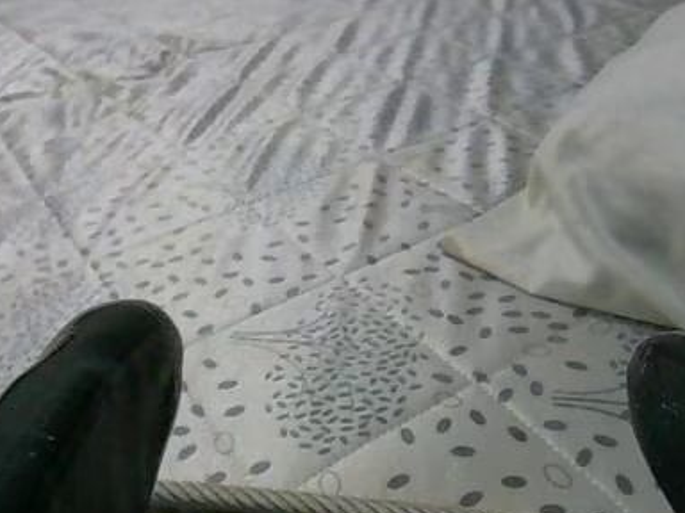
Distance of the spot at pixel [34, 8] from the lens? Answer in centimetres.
90.7 cm
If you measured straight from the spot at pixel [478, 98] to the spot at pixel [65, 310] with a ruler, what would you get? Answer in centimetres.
33.9 cm
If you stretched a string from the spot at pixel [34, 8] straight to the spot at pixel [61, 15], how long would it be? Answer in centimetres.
6.4 cm
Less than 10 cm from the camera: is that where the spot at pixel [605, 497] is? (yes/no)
No
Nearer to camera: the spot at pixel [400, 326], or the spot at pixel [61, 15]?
The spot at pixel [400, 326]
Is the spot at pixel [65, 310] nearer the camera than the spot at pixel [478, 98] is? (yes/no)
Yes
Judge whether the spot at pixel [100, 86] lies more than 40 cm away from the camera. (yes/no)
Yes
